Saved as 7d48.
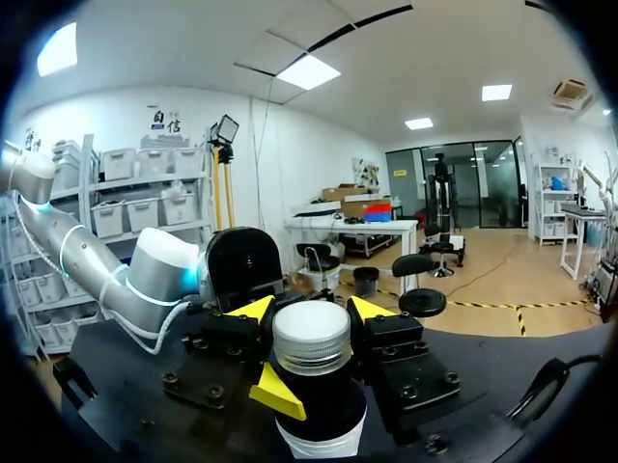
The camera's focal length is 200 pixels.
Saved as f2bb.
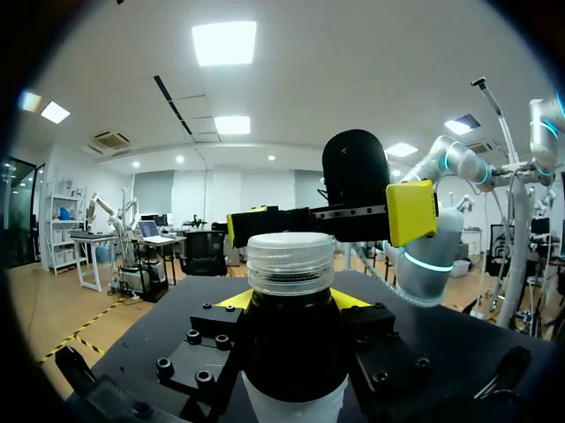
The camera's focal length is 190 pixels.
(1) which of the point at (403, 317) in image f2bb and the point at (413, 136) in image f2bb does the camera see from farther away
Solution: The point at (413, 136) in image f2bb.
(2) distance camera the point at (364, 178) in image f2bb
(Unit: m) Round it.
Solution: 0.2 m.
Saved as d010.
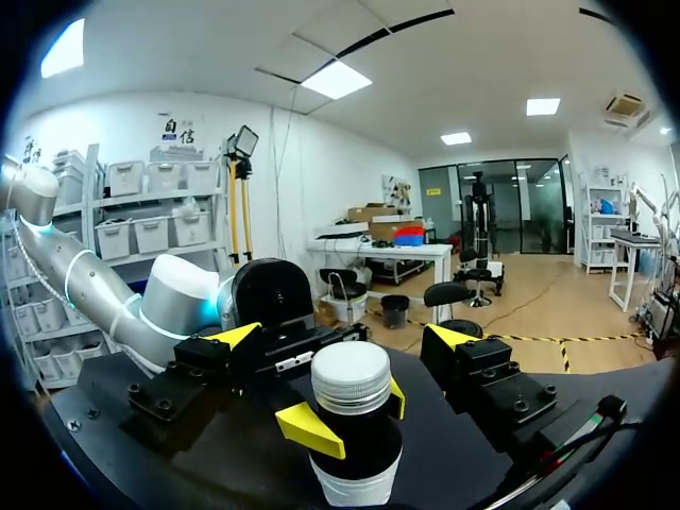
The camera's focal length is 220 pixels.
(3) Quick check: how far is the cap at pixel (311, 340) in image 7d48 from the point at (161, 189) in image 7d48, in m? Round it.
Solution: 1.9 m.
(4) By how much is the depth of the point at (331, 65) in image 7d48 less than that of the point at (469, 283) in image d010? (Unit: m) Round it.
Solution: 0.9 m.
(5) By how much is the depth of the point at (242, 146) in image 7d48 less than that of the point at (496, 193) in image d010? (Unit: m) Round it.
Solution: 1.7 m.
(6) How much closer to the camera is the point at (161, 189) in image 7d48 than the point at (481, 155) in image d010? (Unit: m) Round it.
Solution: 2.5 m.
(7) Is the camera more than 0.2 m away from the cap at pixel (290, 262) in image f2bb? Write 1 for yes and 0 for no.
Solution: 0
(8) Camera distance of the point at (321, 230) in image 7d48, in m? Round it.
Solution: 2.1 m.
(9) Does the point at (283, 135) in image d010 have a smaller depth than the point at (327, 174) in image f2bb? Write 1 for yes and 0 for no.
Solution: 0
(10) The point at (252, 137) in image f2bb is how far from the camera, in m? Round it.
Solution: 2.7 m.
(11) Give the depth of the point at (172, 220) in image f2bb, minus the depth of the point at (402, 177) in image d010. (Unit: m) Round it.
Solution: -1.1 m.
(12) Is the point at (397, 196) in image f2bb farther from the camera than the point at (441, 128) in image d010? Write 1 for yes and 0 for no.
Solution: 0
